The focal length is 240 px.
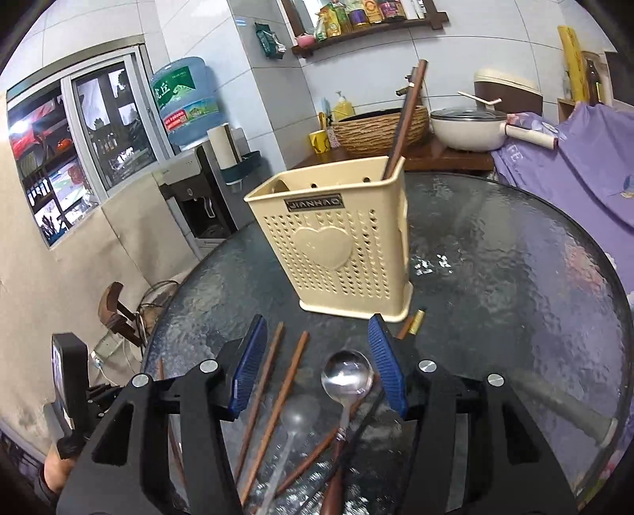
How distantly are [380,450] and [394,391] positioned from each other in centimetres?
12.8

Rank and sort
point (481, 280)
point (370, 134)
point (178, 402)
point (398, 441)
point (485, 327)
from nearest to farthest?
point (178, 402)
point (398, 441)
point (485, 327)
point (481, 280)
point (370, 134)

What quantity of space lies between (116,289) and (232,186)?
0.58 metres

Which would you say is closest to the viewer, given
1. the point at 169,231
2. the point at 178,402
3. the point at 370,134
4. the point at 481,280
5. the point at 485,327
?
the point at 178,402

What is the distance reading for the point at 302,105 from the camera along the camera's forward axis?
105.1 centimetres

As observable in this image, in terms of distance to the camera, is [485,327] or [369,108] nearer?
[485,327]

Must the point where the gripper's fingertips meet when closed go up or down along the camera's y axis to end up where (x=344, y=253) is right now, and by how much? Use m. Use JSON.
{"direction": "up", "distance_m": 0.039}

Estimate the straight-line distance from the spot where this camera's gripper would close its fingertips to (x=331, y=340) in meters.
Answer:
0.14

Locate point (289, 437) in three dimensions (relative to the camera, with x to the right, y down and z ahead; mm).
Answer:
(-24, 160, 171)

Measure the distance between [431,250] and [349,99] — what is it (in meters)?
1.05

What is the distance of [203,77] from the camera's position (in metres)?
0.74

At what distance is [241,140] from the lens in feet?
3.17

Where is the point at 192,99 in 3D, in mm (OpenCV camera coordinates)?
(-497, -627, 736)

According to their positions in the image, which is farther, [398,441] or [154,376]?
[154,376]

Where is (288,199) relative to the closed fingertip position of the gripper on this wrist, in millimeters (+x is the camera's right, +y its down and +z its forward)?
(-25, -84, 72)

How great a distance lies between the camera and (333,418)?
180 mm

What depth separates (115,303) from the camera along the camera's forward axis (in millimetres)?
516

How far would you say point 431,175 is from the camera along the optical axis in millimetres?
552

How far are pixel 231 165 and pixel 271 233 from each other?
0.73 metres

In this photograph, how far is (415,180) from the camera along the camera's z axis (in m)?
0.55

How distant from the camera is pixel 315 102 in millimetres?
1120

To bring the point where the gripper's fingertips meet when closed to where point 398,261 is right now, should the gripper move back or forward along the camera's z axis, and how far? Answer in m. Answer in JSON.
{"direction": "forward", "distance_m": 0.076}

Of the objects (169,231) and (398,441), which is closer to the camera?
(398,441)

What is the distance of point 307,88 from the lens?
42.13 inches

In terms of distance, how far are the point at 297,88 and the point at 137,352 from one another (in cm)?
126.3

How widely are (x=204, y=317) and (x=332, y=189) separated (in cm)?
29.5

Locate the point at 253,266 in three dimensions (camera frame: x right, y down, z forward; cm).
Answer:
(-11.5, 1.9, 43.2)
